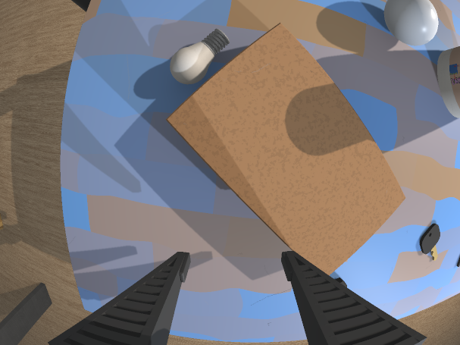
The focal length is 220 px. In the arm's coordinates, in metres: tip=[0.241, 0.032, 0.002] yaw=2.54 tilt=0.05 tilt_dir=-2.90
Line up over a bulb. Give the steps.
Bulb: at (197, 58)
Going straight down, the gripper lands at: (234, 234)
Offset right in the picture ≈ -0.018 m
Offset up in the picture ≈ 0.103 m
Picture right, in the arm's axes = (cos(yaw), sin(yaw)) = (cos(2.54), sin(2.54)) = (-0.824, 0.566)
Picture up, in the arm's axes = (-sin(yaw), cos(yaw)) = (-0.566, -0.824)
Move = offset right · picture right + offset up · picture up = -0.018 · (-0.824, 0.566) + 0.103 · (-0.566, -0.824) = (-0.043, -0.095) m
New position = tip + move = (0.241, 0.032) + (-0.043, -0.095) = (0.198, -0.063) m
Distance to move = √((-0.043)² + (-0.095)²) = 0.104 m
Lined up already (within 0.02 m)? 0.104 ≥ 0.02, so no
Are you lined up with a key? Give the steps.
Key: at (430, 240)
Going straight down, the gripper lands at: (234, 234)
Offset right in the picture ≈ 0.189 m
Offset up in the picture ≈ -0.032 m
Picture right, in the arm's axes = (cos(yaw), sin(yaw)) = (cos(2.54), sin(2.54)) = (-0.824, 0.566)
Picture up, in the arm's axes = (-sin(yaw), cos(yaw)) = (-0.566, -0.824)
Move = offset right · picture right + offset up · picture up = 0.189 · (-0.824, 0.566) + (-0.032) · (-0.566, -0.824) = (-0.138, 0.133) m
New position = tip + move = (0.241, 0.032) + (-0.138, 0.133) = (0.103, 0.165) m
Distance to move = √((-0.138)² + 0.133²) = 0.192 m
Lined up (within 0.02 m)? 0.192 ≥ 0.02, so no
